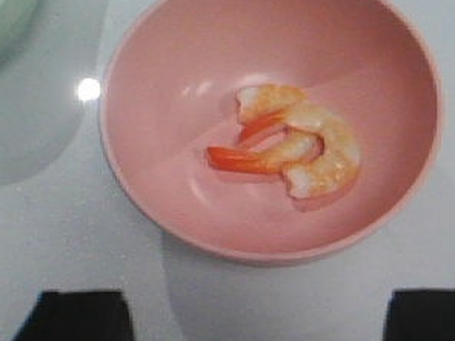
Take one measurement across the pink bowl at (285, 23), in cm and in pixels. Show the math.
Real size ≈ 13.2 cm
Edges: (100, 113), (441, 113)
Size in pixels = 441 - 100 = 341 px
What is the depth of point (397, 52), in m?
0.320
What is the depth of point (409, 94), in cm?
31.5
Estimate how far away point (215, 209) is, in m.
0.325
